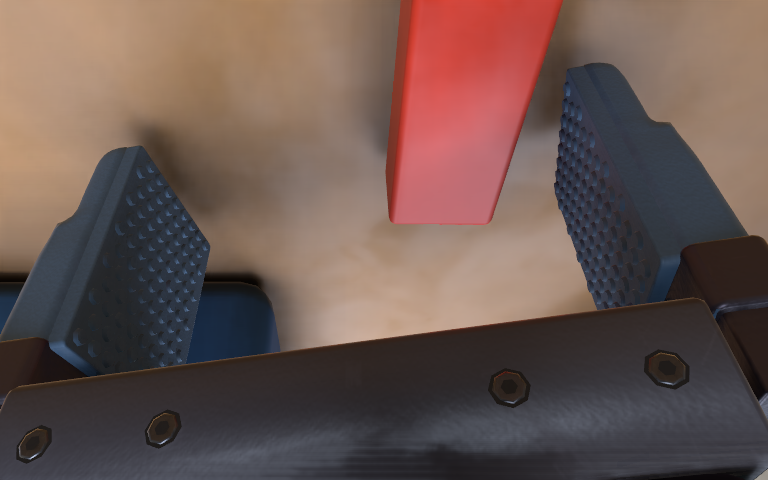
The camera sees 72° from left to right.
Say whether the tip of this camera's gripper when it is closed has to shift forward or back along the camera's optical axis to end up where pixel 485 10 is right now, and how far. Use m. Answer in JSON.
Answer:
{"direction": "back", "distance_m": 0.041}

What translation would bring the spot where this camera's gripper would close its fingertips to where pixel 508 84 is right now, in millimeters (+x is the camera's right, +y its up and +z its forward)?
(29, 12, -30)

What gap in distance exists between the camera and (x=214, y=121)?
0.131m

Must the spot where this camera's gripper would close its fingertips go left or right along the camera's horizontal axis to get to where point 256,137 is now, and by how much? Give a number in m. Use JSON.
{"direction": "left", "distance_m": 0.028}

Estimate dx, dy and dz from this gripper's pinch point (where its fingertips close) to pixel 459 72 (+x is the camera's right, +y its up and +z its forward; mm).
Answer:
(19, 14, -32)

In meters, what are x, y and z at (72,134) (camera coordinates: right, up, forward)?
(-0.078, 0.026, 0.132)

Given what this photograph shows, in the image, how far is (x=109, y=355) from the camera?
0.319ft

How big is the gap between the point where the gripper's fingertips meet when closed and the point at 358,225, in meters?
0.036

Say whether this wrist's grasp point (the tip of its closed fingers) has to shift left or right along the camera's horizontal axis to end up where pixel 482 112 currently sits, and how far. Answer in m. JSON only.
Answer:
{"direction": "right", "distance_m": 0.025}

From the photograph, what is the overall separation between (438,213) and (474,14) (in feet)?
0.162

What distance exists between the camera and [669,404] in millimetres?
58

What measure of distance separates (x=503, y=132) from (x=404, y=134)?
2.1 centimetres

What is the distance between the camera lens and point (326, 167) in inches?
5.70

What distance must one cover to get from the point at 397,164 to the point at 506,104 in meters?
0.026

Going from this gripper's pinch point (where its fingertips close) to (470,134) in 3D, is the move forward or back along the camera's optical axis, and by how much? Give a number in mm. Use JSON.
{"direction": "back", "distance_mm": 21}

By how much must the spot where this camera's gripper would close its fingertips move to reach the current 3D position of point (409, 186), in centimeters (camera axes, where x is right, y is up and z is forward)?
(1.1, -0.5, -1.0)

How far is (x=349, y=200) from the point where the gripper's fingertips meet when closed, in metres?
0.026

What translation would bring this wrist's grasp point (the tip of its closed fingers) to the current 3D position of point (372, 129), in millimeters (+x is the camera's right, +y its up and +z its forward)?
(2, 11, 6)

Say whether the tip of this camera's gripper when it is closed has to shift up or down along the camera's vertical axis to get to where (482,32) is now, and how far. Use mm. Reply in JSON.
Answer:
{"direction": "up", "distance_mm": 19}

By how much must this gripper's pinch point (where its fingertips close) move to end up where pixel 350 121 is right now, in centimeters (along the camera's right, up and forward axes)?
(-0.3, 1.3, 0.3)
